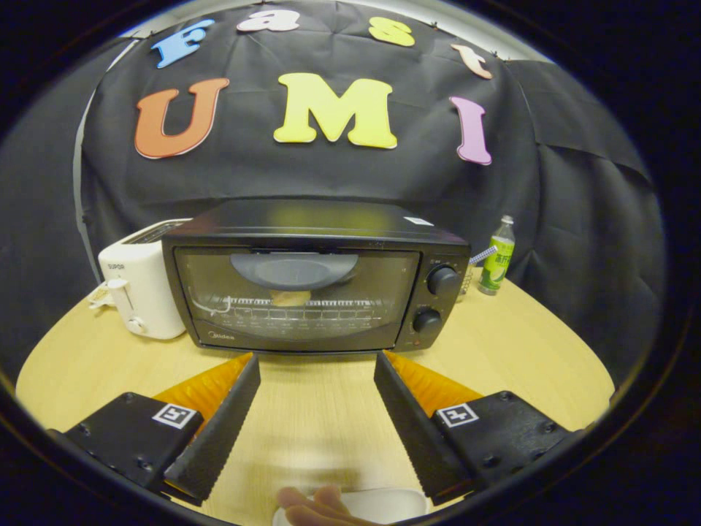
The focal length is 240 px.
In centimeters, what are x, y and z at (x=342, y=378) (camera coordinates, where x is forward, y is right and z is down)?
(25.2, -0.5, 15.5)

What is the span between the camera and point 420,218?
31.4 cm

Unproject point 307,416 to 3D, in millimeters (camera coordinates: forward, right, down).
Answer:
(192, -38, 178)

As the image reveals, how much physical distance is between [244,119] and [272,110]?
0.255 ft

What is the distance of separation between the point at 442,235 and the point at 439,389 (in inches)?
7.00

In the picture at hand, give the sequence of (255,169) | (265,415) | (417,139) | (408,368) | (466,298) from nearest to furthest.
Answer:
1. (408,368)
2. (265,415)
3. (466,298)
4. (255,169)
5. (417,139)

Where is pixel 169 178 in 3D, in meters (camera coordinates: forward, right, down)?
(0.452, -0.458, -0.263)

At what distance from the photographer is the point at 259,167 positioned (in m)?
0.515

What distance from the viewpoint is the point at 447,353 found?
0.299 metres

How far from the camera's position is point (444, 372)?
266 millimetres

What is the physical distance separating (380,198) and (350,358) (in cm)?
46.1

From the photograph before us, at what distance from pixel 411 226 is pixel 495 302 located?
0.336 metres

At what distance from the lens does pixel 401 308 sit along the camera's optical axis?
0.244 m

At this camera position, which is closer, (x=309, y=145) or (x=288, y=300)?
(x=288, y=300)

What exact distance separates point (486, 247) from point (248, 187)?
0.775 meters

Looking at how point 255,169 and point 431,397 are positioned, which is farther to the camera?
point 255,169

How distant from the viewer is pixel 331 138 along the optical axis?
0.539 m

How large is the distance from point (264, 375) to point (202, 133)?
64.5 cm

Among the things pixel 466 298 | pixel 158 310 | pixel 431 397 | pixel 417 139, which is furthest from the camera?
pixel 417 139

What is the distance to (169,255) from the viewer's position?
17.5cm

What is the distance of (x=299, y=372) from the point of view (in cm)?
25.3

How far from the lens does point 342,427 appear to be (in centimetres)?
18.4

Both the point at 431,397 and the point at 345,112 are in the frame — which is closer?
the point at 431,397
